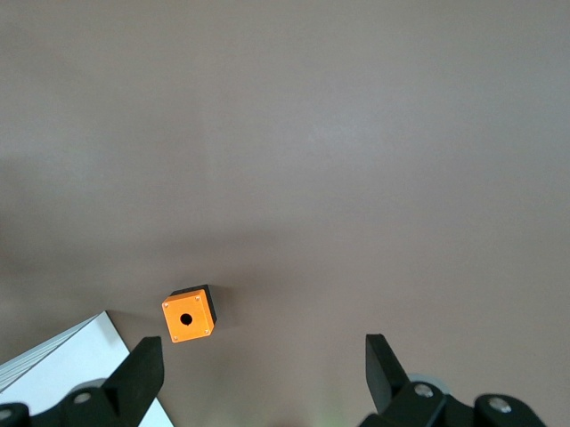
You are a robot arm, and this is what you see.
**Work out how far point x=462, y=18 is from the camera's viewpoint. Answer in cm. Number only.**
61.4

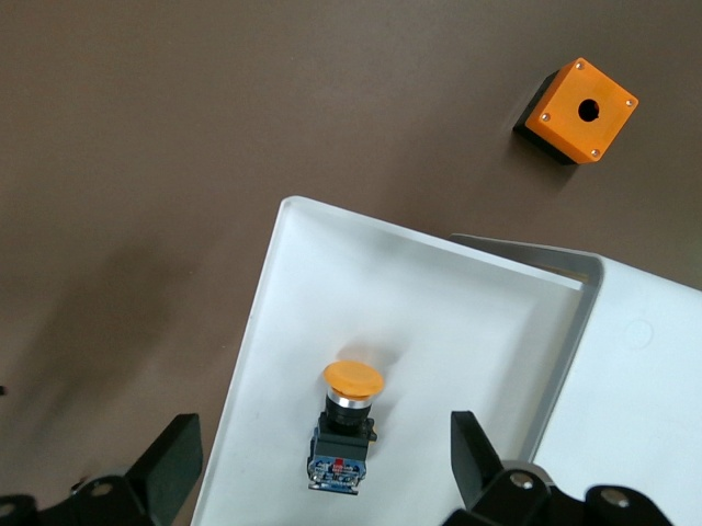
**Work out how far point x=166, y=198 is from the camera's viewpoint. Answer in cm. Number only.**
47.3

